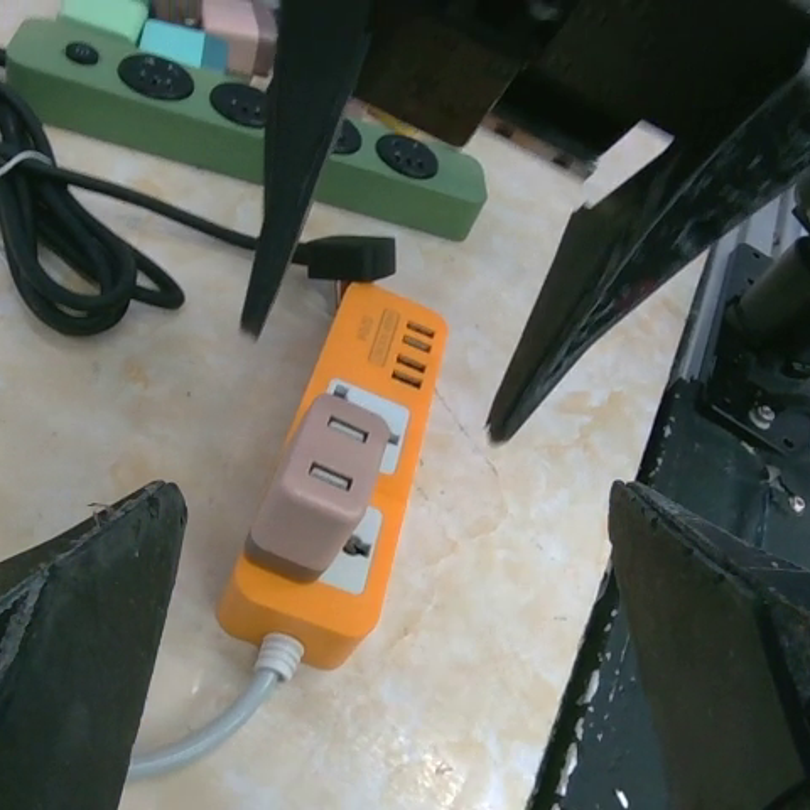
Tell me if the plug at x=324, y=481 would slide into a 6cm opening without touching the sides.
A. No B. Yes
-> B. Yes
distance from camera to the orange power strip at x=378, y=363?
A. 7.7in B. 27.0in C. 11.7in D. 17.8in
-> C. 11.7in
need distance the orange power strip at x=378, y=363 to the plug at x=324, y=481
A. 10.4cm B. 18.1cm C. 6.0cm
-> A. 10.4cm
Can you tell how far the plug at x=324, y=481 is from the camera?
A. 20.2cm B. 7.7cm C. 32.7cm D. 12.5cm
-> A. 20.2cm
